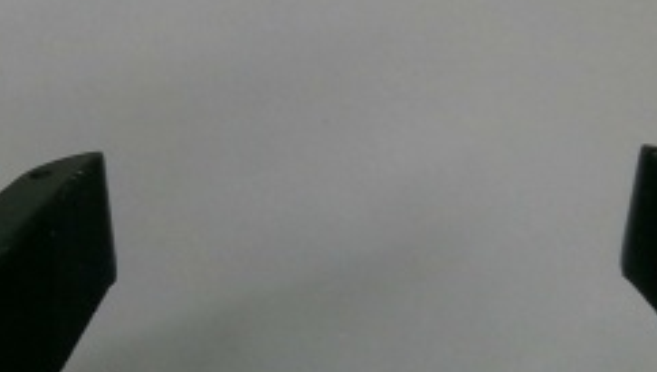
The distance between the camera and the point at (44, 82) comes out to 0.16 m.
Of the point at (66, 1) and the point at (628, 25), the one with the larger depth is the point at (628, 25).
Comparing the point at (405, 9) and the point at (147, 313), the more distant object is the point at (405, 9).
